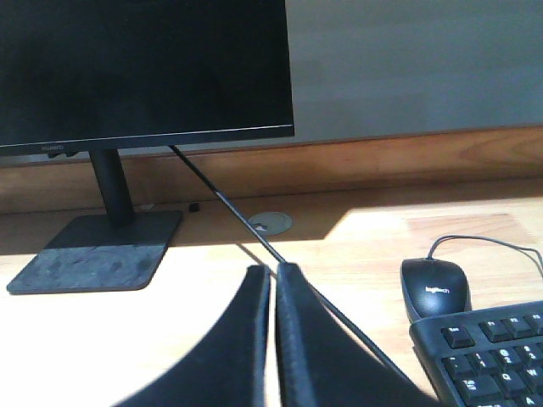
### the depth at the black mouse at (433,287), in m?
0.399 meters

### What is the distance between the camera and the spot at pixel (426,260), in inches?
17.7 inches

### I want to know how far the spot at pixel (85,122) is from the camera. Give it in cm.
46.4 centimeters

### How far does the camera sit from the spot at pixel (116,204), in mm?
613 millimeters

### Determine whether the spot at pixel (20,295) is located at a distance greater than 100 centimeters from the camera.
Nope

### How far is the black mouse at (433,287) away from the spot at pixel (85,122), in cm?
40.1 centimeters

